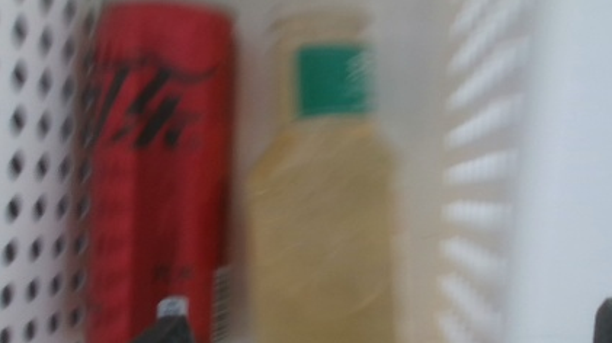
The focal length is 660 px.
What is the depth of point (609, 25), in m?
0.301
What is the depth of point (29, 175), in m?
0.239
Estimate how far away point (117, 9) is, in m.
0.226
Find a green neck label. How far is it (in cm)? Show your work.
Position in the image: (333, 89)
Edges: (297, 81), (368, 79)
Span in the image = sqrt((368 - 297)**2 + (81 - 79)**2) = 71 px
True span ~ 2.8 cm
Depth = focal length * true span / span in the image = 660 * 2.8 / 71 = 26.0 cm
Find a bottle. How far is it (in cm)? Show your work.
Position in the image: (320, 180)
Edges: (248, 212), (393, 208)
Span in the image = sqrt((393 - 248)**2 + (212 - 208)**2) = 145 px
True span ~ 5.2 cm
Depth = focal length * true span / span in the image = 660 * 5.2 / 145 = 23.7 cm
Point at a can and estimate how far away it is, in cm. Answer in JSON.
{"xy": [159, 99], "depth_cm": 22.6}
